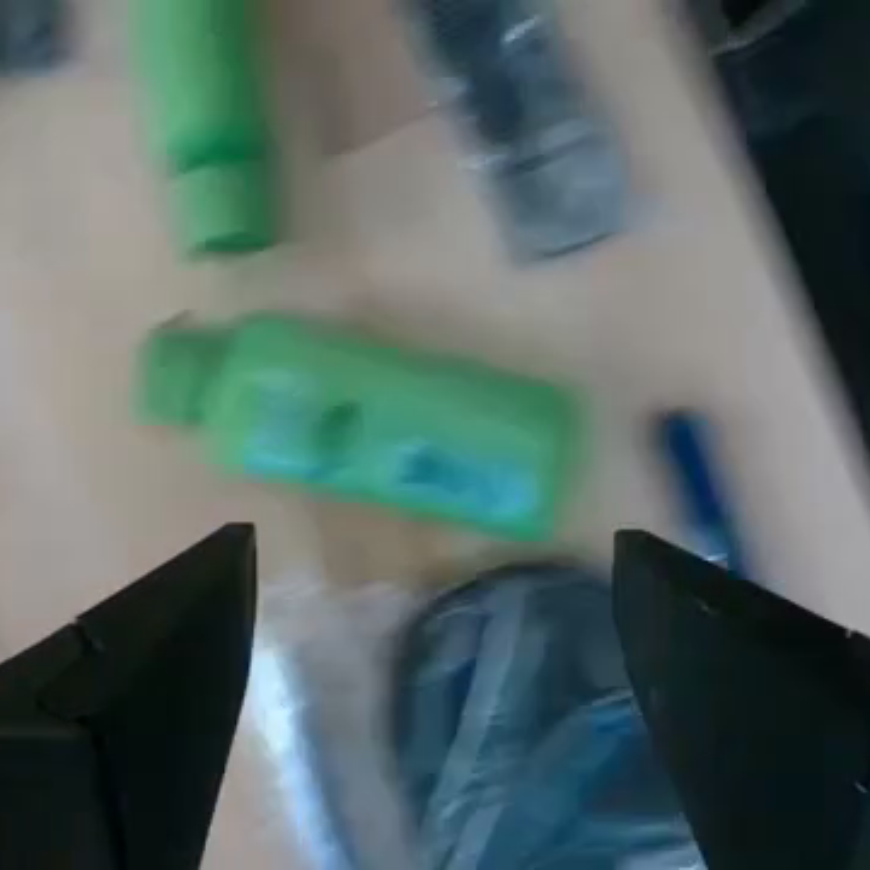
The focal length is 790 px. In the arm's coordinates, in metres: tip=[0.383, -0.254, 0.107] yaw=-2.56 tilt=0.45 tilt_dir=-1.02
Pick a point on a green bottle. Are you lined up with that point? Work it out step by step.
Green bottle: pixel (438, 436)
Spot straight below the gripper: (402, 553)
Error right in the picture ≈ 0.007 m
Error up in the picture ≈ 0.027 m
Picture right, in the arm's axes = (cos(yaw), sin(yaw)) = (cos(-2.56), sin(-2.56)) = (-0.836, -0.549)
Picture up, in the arm's axes = (-sin(yaw), cos(yaw)) = (0.549, -0.836)
Move = error right × picture right + error up × picture up = 0.007 × (-0.836, -0.549) + 0.027 × (0.549, -0.836) = (0.009, -0.026) m
New position = tip + move = (0.383, -0.254) + (0.009, -0.026) = (0.392, -0.280) m
Length of the move = √(0.009² + (-0.026)²) = 0.028 m
Lined up (within 0.02 m)? 0.028 ≥ 0.02, so no
